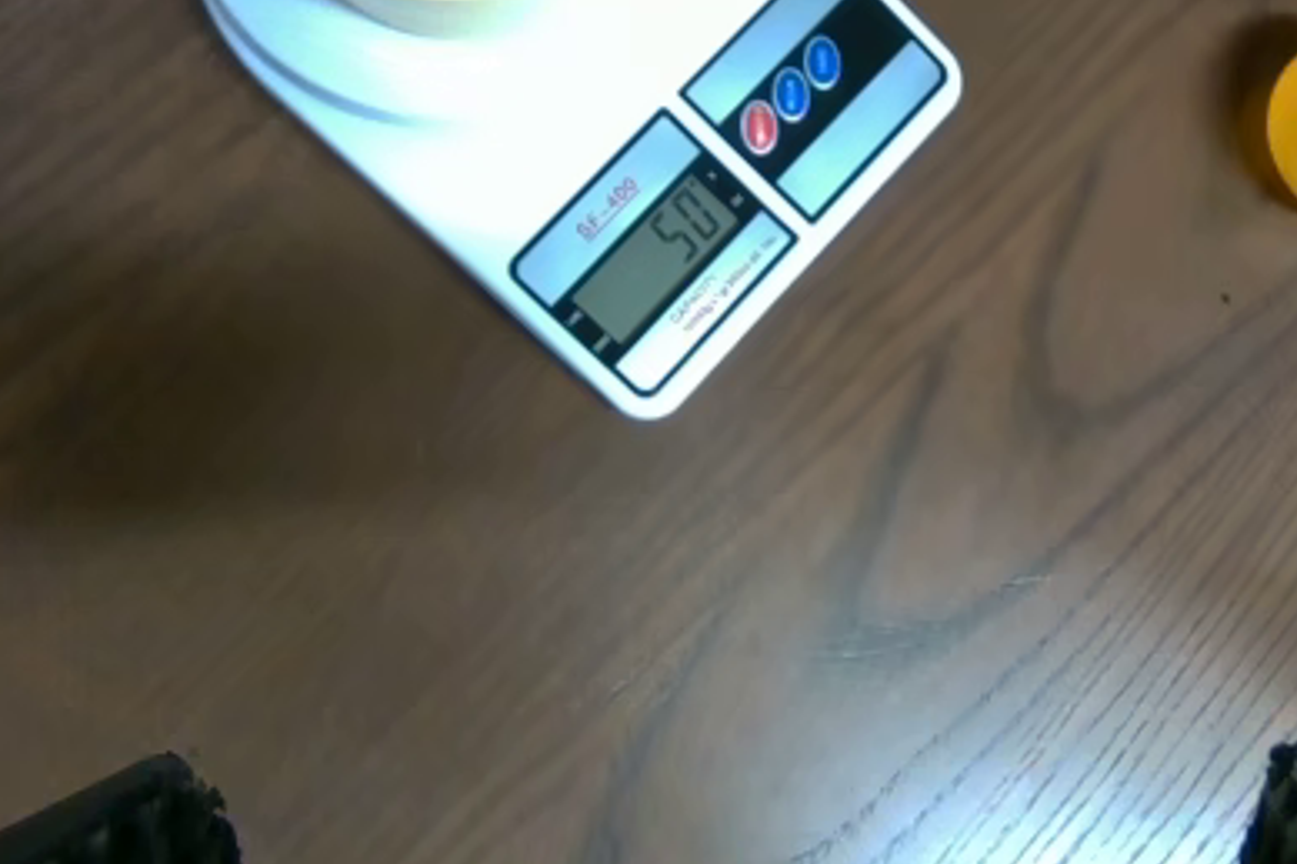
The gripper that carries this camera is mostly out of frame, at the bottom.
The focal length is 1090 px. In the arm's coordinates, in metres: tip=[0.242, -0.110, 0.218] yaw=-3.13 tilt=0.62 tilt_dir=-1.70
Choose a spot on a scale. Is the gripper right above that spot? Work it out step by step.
Scale: at (638, 151)
Where the gripper would land: (664, 693)
Gap right in the picture ≈ -0.012 m
Gap up in the picture ≈ 0.156 m
Picture right, in the arm's axes = (cos(yaw), sin(yaw)) = (cos(-3.13), sin(-3.13)) = (-1.000, -0.012)
Picture up, in the arm's axes = (-sin(yaw), cos(yaw)) = (0.012, -1.000)
Move = gap right × picture right + gap up × picture up = -0.012 × (-1.000, -0.012) + 0.156 × (0.012, -1.000) = (0.014, -0.156) m
Target = tip + move = (0.242, -0.110) + (0.014, -0.156) = (0.256, -0.266) m
Length of the move = √(0.014² + (-0.156)²) = 0.157 m
Lined up (within 0.02 m)? 0.157 ≥ 0.02, so no
